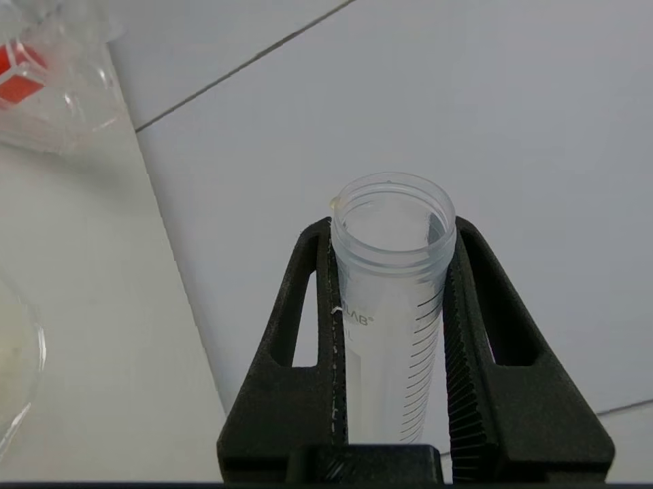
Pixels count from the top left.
- measured depth of the spot at (396, 357): 169 mm.
- farthest of the spot at (369, 193) and the spot at (116, 445): The spot at (116, 445).
- depth to the spot at (40, 401): 278 mm.
- true distance the spot at (109, 293) to the spot at (396, 357): 275 mm.
- the spot at (545, 254) distance from viewpoint: 334 mm.
- the spot at (109, 293) range from camera: 359 mm.
